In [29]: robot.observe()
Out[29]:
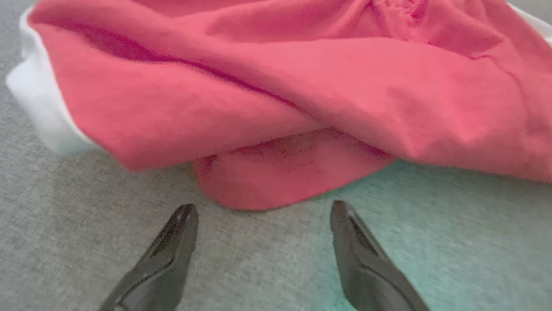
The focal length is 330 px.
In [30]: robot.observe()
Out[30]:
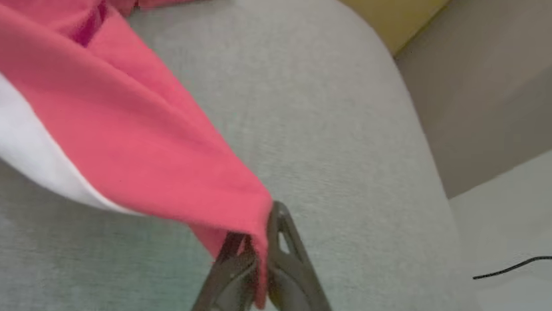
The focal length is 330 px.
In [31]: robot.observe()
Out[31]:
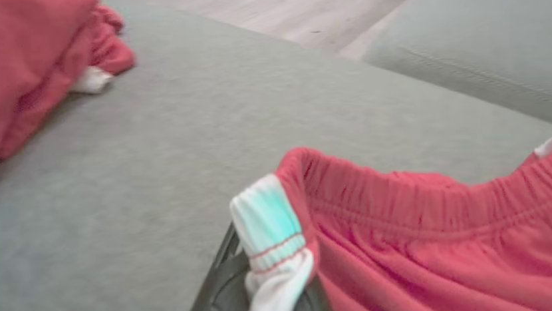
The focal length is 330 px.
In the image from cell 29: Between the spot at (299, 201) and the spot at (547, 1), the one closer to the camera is the spot at (299, 201).
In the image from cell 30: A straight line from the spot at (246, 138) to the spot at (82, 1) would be 11 cm long.
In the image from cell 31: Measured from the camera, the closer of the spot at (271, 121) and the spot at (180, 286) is the spot at (180, 286).
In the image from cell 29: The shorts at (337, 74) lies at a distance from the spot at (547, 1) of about 52 cm.
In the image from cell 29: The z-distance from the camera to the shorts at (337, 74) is 12 cm.
